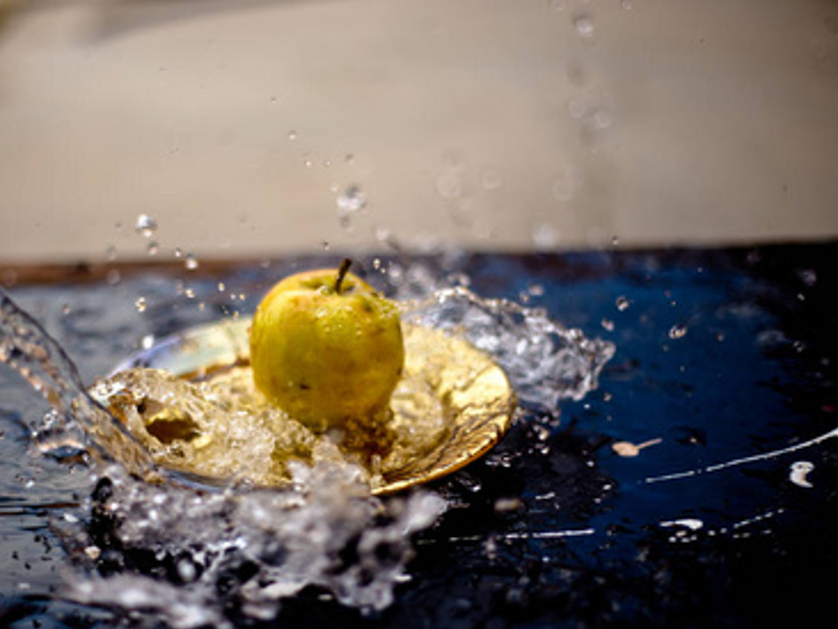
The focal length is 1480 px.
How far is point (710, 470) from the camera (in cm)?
65.2
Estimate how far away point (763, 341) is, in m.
0.77
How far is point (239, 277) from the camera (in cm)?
88.8
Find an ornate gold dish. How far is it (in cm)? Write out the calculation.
Location: (230, 401)
Opposite edges: (92, 392), (509, 419)
Span in pixels = sqrt((509 - 92)^2 + (419 - 392)^2) = 418 px
True span: about 19.0 cm
Depth = focal length * true span / span in pixels = 1480 * 19.0 / 418 = 67.3 cm
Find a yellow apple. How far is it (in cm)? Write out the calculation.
Location: (328, 348)
Opposite edges: (287, 277), (369, 422)
Span in pixels = sqrt((369 - 287)^2 + (422 - 277)^2) = 167 px
True span: about 7.4 cm
Depth = focal length * true span / span in pixels = 1480 * 7.4 / 167 = 65.6 cm
